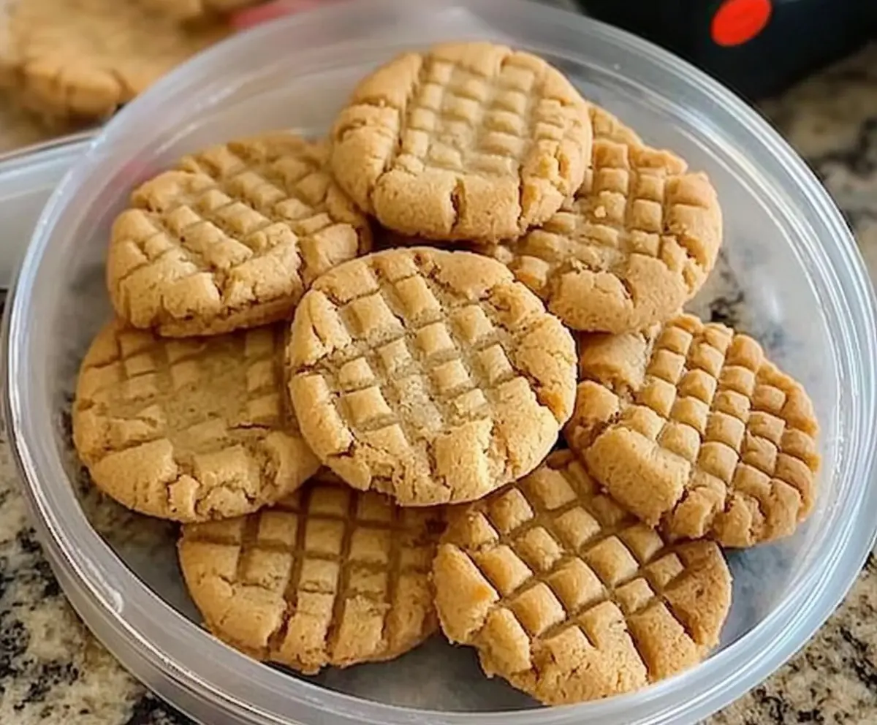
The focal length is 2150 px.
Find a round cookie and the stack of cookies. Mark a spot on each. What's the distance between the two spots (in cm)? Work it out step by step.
Round cookie: pixel (575, 590), depth ≈ 45.8 cm
Stack of cookies: pixel (446, 385), depth ≈ 46.8 cm
Difference across the image ≈ 5.1 cm
Depth difference = 46.8 - 45.8 = 1.0 cm
Total distance = √(difference across the image² + depth difference²) = √(5.1² + 1.0²) = 5.2 cm
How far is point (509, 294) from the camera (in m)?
0.481
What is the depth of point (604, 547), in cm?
46.7
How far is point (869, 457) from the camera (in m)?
0.491
